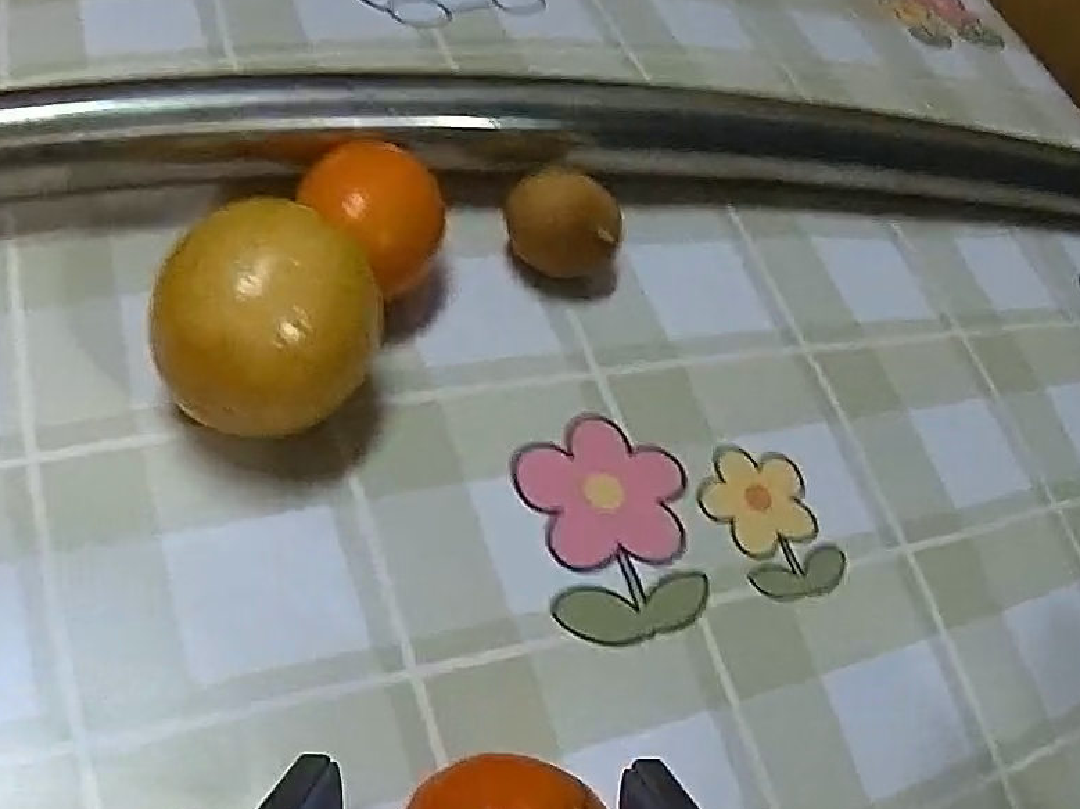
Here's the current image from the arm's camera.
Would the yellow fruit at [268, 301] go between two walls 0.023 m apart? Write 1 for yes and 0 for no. 0
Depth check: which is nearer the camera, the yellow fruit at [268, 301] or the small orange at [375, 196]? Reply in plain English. the yellow fruit
